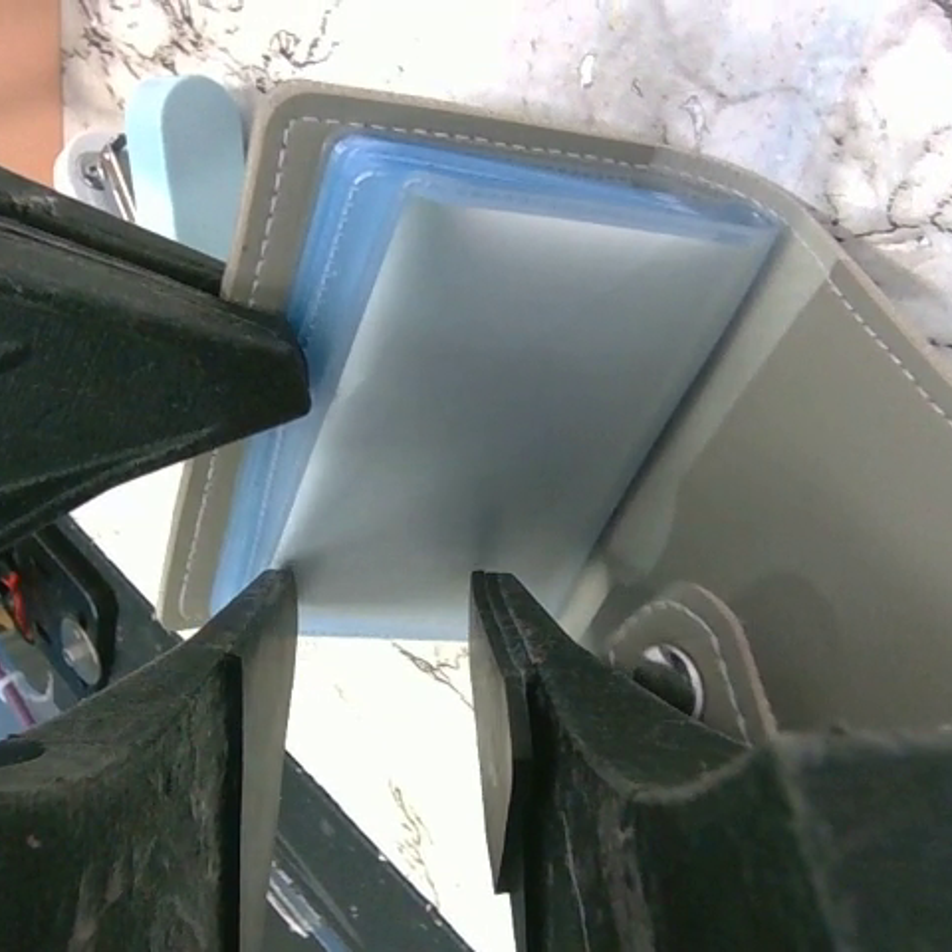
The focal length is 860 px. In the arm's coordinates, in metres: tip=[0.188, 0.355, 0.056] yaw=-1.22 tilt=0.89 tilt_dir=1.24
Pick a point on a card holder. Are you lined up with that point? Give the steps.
Card holder: at (941, 603)
Where the gripper would land, going straight down: (385, 587)
Gap right in the image ≈ 0.080 m
Gap up in the image ≈ 0.023 m
Image right, in the arm's axes = (cos(yaw), sin(yaw)) = (cos(-1.22), sin(-1.22)) = (0.344, -0.939)
Image up, in the arm's axes = (-sin(yaw), cos(yaw)) = (0.939, 0.344)
Move = gap right × image right + gap up × image up = 0.080 × (0.344, -0.939) + 0.023 × (0.939, 0.344) = (0.049, -0.067) m
New position = tip + move = (0.188, 0.355) + (0.049, -0.067) = (0.237, 0.288) m
Length of the move = √(0.049² + (-0.067)²) = 0.083 m
Lined up (within 0.02 m)? 0.083 ≥ 0.02, so no
